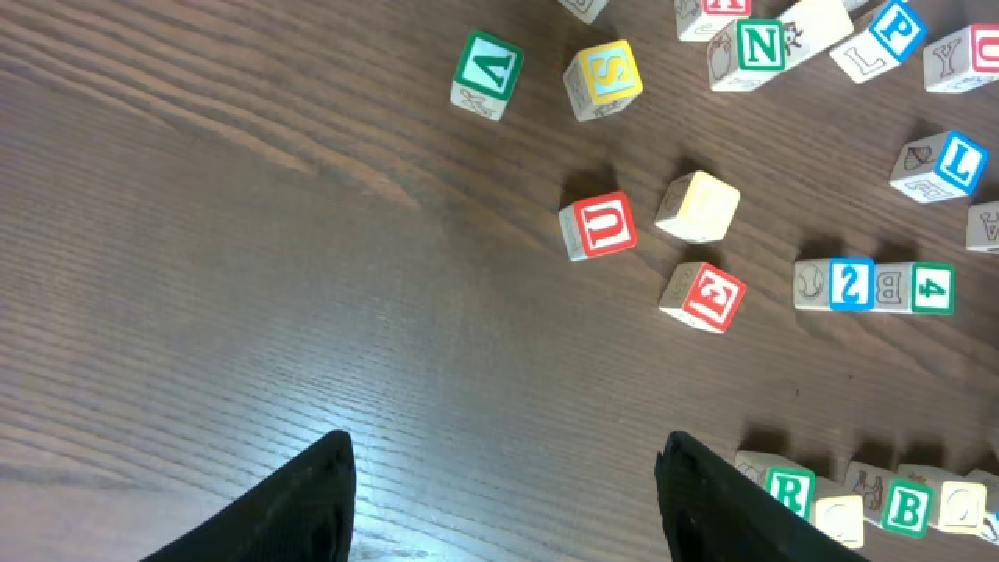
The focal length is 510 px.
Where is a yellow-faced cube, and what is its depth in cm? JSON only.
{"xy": [698, 205], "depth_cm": 27.5}
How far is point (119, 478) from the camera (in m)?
0.259
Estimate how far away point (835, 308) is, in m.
0.286
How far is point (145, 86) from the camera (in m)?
0.264
